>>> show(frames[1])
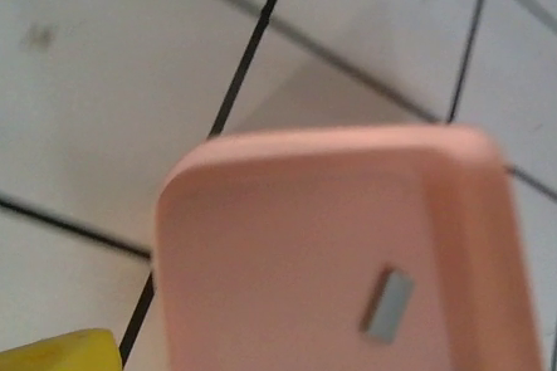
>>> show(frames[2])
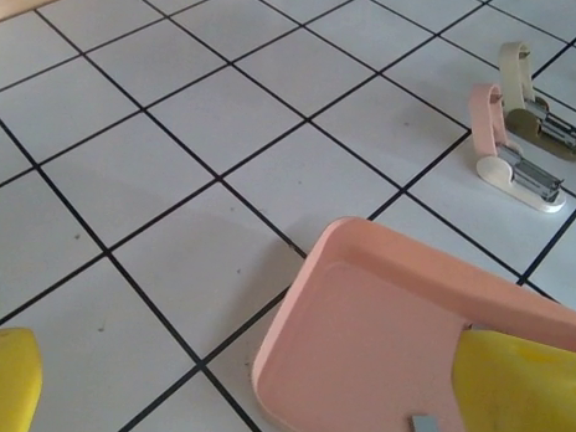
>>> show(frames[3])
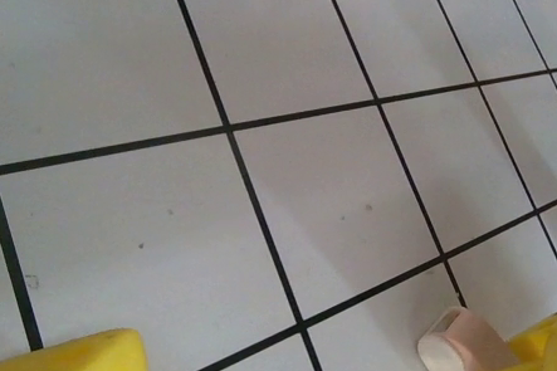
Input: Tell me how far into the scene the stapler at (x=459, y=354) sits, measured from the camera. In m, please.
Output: 0.234m
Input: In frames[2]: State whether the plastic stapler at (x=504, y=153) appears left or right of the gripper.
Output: Right
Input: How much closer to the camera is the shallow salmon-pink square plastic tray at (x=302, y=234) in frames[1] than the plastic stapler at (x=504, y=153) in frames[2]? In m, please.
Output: 0.190m
